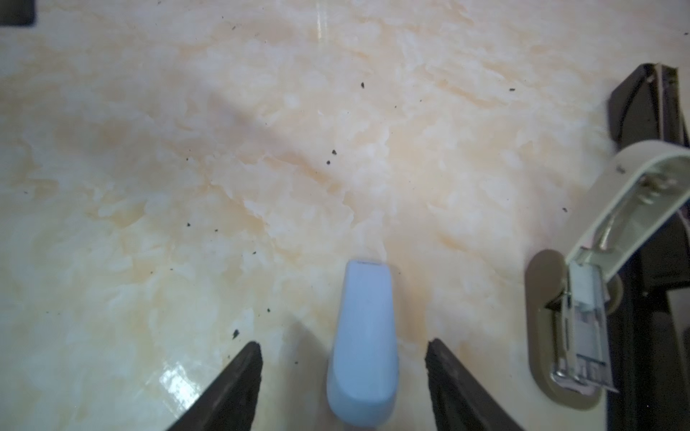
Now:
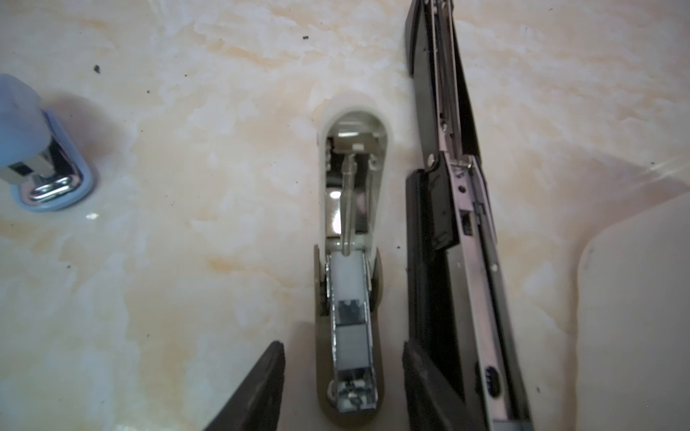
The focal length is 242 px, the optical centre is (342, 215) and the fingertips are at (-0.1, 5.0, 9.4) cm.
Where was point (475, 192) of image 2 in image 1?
out of view
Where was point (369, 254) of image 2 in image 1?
[607, 270]
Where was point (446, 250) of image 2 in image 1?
[668, 289]
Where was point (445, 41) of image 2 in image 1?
[672, 117]
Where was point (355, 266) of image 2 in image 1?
[588, 277]
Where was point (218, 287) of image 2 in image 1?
[448, 258]
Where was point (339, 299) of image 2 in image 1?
[574, 298]
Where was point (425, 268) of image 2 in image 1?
[634, 301]
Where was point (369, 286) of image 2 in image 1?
[606, 295]
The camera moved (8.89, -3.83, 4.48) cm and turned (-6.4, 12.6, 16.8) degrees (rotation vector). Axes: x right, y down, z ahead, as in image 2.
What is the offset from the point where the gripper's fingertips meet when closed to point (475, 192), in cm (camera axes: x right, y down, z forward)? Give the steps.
Match in image 1: out of view, so can't triangulate
Depth ≈ 10.9 cm
Right of the camera = (x − centre x) × depth ÷ focal length = (475 − 342) × 10.9 ÷ 242 = 6.0 cm
Down from the camera = (y − centre y) × depth ÷ focal length = (192 − 215) × 10.9 ÷ 242 = -1.0 cm
Offset = (right, down, depth) − fingertips = (6.0, -1.0, 10.9) − (-0.1, 5.0, 9.4) = (6.1, -6.0, 1.5) cm
Between the fingers? no
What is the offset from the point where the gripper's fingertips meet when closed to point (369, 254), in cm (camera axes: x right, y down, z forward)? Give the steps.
Match in image 1: (607, 270)
Lens distortion: small
With the camera's turn undone = (607, 270) rotated by (6.4, -12.6, -16.8) degrees = (511, 178)
Disparity in x = 511 − 369 = 142 px
Pixels from centre = 511 − 342 = 169 px
Depth = (focal length × move right − pixels from centre × move ahead) ÷ disparity = (242 × 8.89 − 169 × 4.48) ÷ 142 = (2151.38 − 757.12) ÷ 142 = 1394.26 ÷ 142 = 9.8 cm
Right of the camera = (x − centre x) × depth ÷ focal length = (369 − 342) × 9.8 ÷ 242 = 1.1 cm
Down from the camera = (y − centre y) × depth ÷ focal length = (254 − 215) × 9.8 ÷ 242 = 1.6 cm
Offset = (right, down, depth) − fingertips = (1.1, 1.6, 9.8) − (-0.1, 5.0, 9.4) = (1.2, -3.4, 0.4) cm
Between the fingers? no
